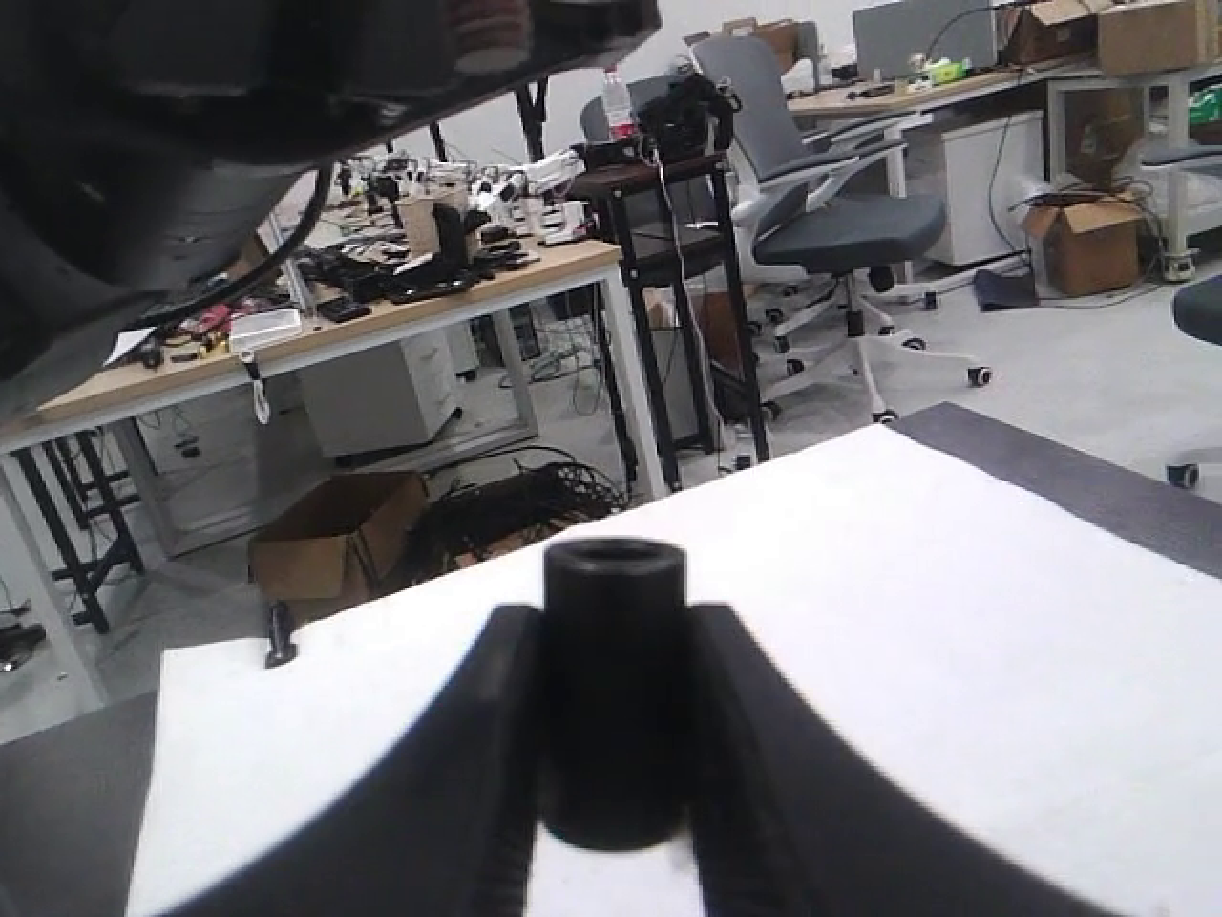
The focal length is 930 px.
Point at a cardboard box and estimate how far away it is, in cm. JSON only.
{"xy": [325, 558], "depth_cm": 196.4}
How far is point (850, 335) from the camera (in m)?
2.769
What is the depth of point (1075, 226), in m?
3.000
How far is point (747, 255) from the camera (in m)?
2.576
